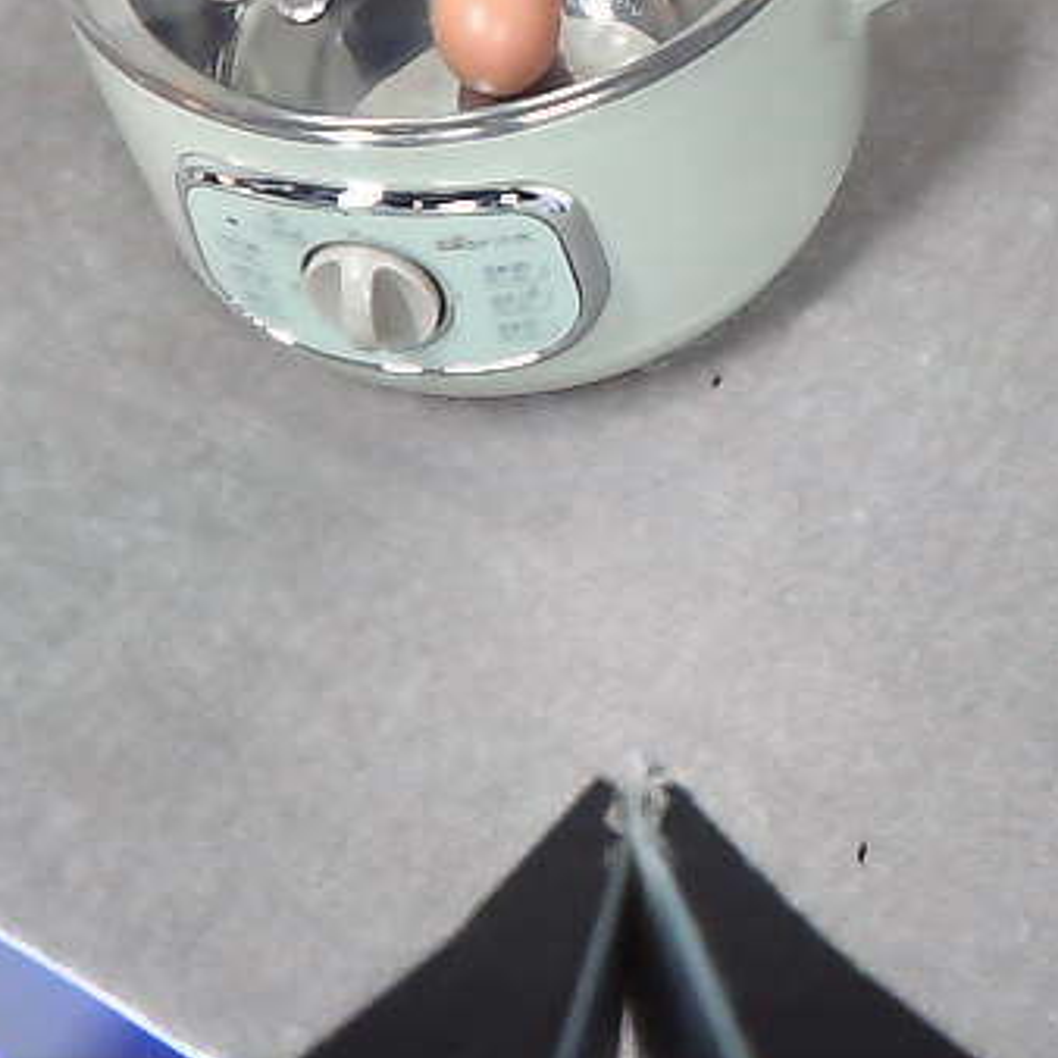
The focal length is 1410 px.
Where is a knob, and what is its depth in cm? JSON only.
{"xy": [367, 292], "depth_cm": 38.2}
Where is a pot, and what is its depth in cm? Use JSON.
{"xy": [430, 236], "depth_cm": 37.4}
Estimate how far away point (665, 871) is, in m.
0.11
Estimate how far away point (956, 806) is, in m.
0.40
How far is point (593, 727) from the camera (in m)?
0.42
